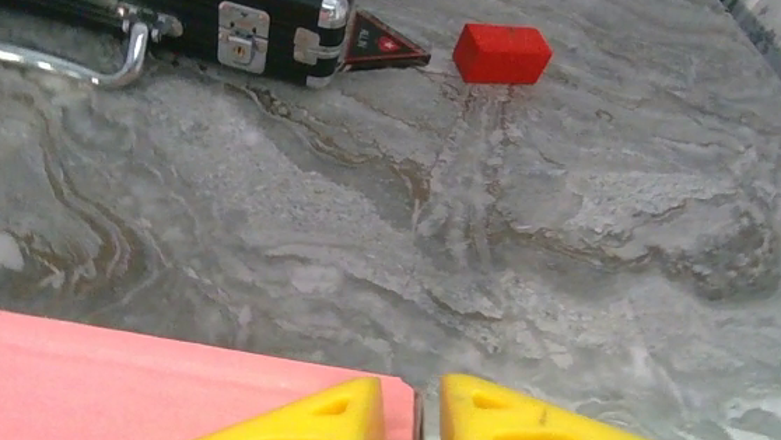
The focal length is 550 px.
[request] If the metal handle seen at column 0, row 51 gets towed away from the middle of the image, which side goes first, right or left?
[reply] left
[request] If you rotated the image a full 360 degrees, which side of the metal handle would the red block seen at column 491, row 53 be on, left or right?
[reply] right
